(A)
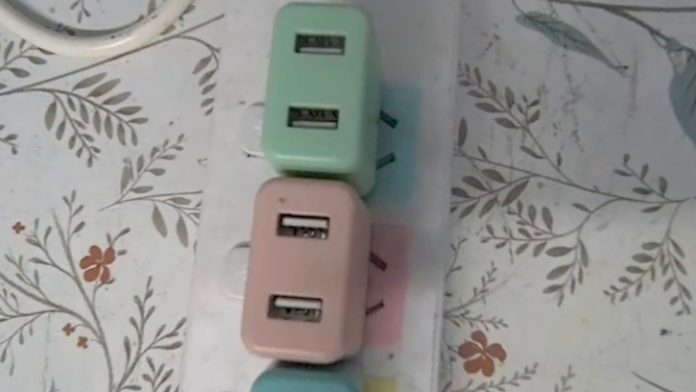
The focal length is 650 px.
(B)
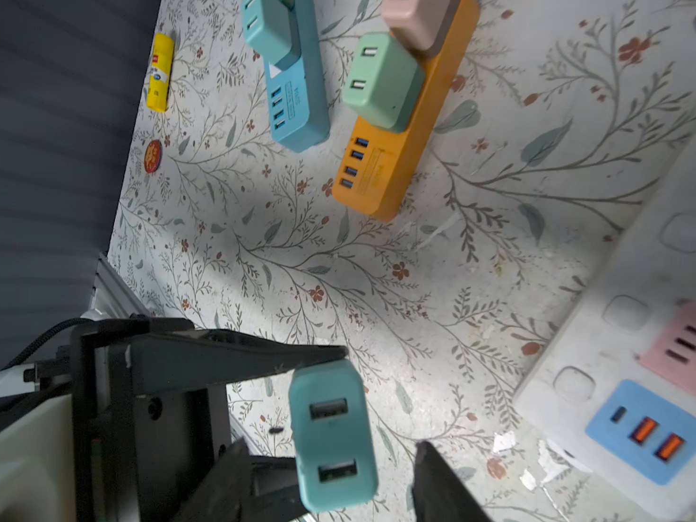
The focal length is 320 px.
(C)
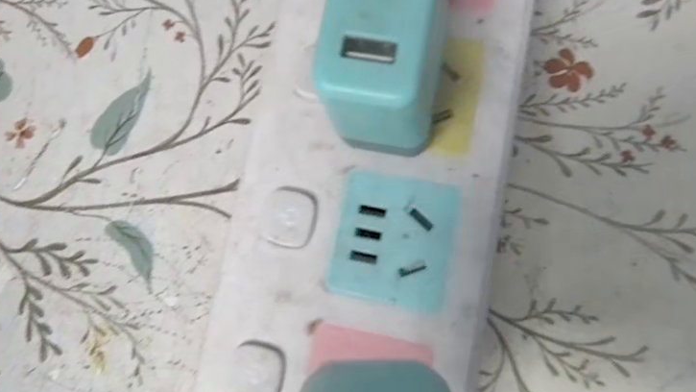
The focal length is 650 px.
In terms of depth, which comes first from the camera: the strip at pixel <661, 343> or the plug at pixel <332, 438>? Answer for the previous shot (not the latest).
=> The plug
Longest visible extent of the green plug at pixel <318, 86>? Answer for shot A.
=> 4.1 centimetres
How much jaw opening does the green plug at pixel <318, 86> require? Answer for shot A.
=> 2.8 centimetres
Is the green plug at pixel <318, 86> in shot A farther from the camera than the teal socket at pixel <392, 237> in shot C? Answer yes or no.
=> No
